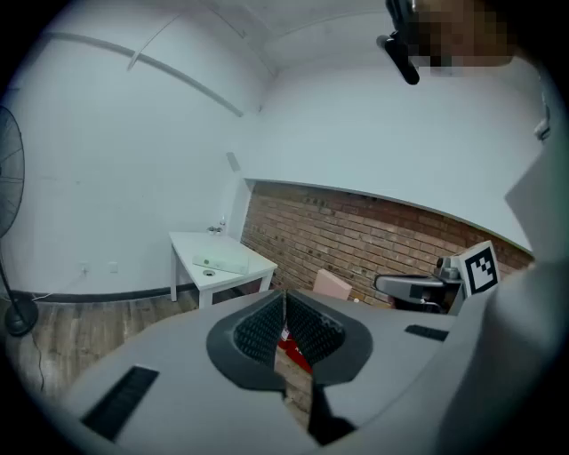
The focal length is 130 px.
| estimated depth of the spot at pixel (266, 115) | 53.1in. |
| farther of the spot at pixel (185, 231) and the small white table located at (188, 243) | The spot at pixel (185, 231). |
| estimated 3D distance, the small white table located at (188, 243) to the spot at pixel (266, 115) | 64.1in. |
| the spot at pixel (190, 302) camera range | 45.8in. |
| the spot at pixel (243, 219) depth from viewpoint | 62.4in. |
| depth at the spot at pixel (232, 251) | 40.6in. |
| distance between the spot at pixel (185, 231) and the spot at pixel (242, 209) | 26.3in. |
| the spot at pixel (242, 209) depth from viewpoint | 60.5in. |
